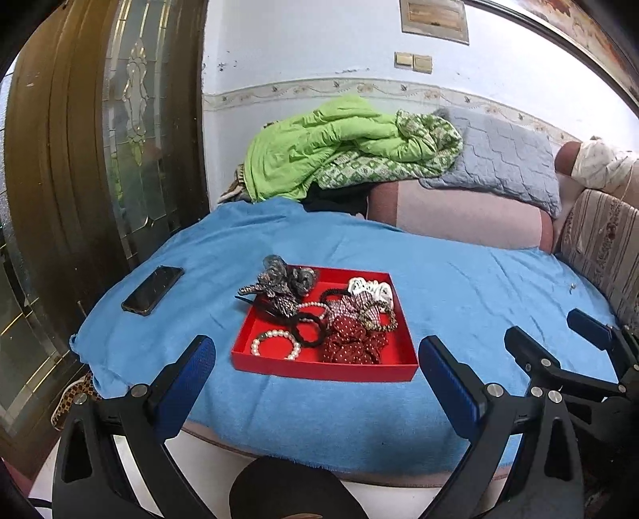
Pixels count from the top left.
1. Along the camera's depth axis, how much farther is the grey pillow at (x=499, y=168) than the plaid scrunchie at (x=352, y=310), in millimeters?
Taking the plaid scrunchie at (x=352, y=310) as the reference, the grey pillow at (x=499, y=168) is farther away by 299mm.
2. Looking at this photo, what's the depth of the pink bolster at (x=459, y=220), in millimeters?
The estimated depth of the pink bolster at (x=459, y=220) from the camera is 739mm.
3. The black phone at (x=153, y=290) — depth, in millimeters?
Seen from the camera, the black phone at (x=153, y=290) lies at a depth of 412mm.
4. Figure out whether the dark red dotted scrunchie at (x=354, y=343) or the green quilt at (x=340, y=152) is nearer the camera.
Between the green quilt at (x=340, y=152) and the dark red dotted scrunchie at (x=354, y=343), the lens is nearest to the dark red dotted scrunchie.
